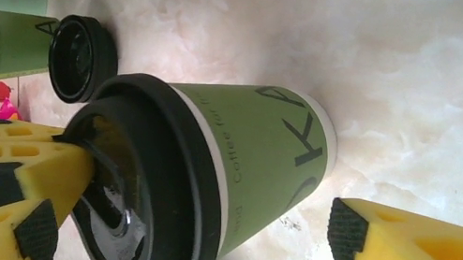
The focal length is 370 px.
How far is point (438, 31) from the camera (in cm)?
15.8
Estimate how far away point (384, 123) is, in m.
0.18
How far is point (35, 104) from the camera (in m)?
0.58
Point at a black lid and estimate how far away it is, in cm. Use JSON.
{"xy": [83, 57], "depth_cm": 38.6}
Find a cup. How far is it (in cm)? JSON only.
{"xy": [202, 163], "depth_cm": 12.0}
